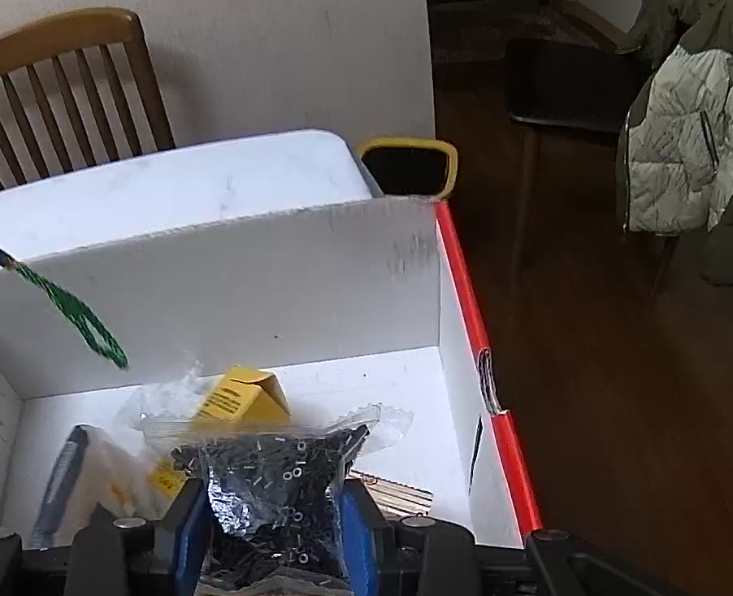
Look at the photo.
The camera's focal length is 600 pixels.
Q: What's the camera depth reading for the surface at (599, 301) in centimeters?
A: 139.3 cm
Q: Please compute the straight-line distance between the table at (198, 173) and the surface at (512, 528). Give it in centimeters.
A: 42.4 cm
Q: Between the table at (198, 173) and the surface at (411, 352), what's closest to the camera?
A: the surface at (411, 352)
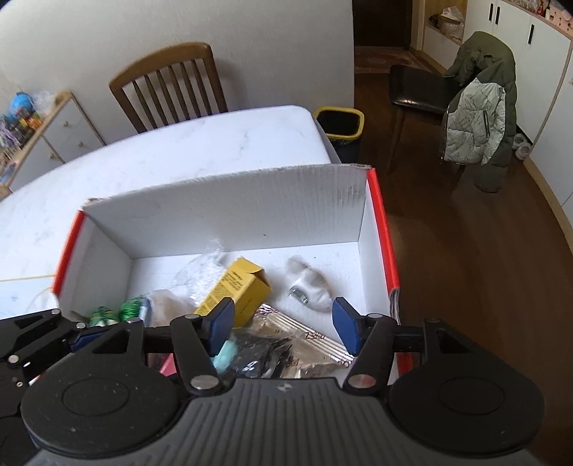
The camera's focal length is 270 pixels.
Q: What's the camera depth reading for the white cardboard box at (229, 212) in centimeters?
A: 23.1 cm
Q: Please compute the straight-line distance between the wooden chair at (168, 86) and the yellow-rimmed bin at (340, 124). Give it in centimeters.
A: 77.3 cm
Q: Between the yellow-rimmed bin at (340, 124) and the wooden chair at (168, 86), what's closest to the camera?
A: the wooden chair
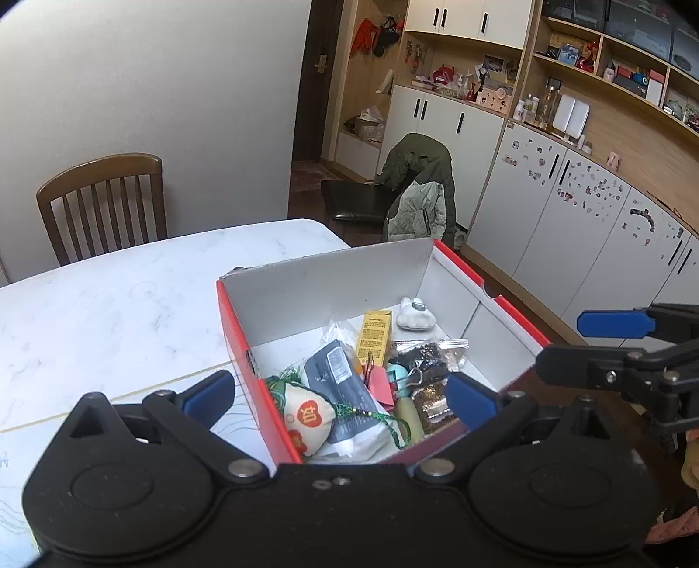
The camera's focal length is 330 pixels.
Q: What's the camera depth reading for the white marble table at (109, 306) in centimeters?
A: 37.2 cm
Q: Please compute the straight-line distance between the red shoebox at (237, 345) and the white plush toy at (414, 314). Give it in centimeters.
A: 24.6 cm
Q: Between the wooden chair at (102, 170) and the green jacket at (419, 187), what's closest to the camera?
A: the wooden chair
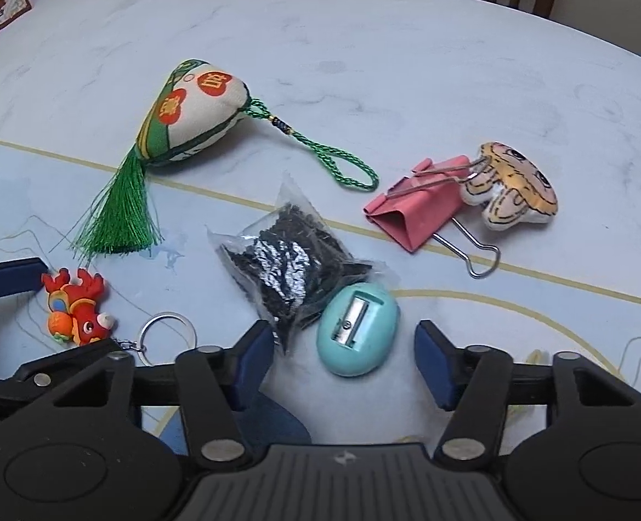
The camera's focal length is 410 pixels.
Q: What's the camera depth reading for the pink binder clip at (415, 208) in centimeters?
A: 18.0 cm
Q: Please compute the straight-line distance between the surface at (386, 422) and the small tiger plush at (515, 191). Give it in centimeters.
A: 11.9 cm
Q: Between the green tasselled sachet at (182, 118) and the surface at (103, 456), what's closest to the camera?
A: the surface at (103, 456)
